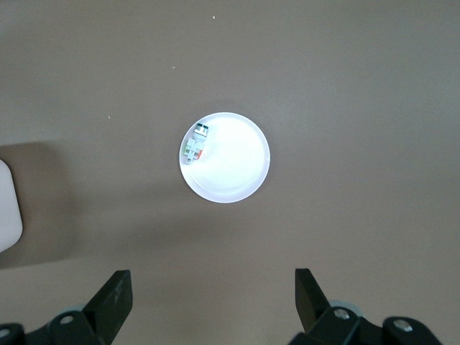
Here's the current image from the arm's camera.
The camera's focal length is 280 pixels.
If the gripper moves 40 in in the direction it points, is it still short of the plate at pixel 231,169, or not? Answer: no
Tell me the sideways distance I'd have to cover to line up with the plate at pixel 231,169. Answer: 1.3 cm right
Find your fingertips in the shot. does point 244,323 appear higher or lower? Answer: lower
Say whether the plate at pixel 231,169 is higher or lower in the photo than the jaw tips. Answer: higher
